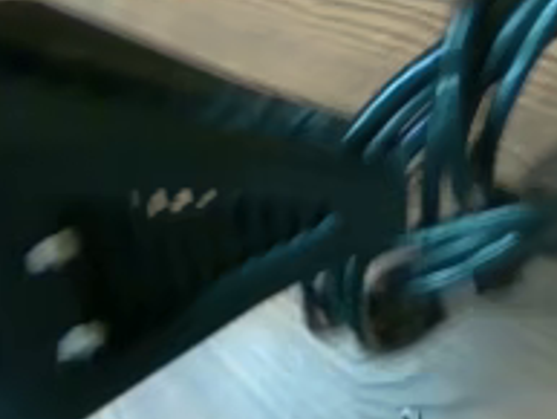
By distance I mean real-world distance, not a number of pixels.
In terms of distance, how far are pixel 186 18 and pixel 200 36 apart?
30 mm

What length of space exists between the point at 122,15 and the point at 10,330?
668mm

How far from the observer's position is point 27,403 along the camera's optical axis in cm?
17.4

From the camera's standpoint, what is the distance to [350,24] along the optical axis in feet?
1.66

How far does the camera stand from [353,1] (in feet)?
1.66

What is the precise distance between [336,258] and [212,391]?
1.469 feet

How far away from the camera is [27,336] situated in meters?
0.17

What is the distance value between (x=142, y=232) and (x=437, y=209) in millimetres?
56

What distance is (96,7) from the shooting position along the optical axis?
33.89 inches

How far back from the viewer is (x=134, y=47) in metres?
0.18

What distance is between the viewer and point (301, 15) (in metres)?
0.56

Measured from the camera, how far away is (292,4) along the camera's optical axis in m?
0.56

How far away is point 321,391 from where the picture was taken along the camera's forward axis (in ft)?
1.66

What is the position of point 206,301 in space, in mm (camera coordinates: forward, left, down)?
(179, 12, 17)

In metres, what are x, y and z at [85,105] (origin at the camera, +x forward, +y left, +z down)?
(0.161, 0.030, -0.017)

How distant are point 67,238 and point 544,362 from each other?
0.25 meters

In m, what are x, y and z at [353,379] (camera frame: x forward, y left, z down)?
(0.481, -0.039, 0.086)
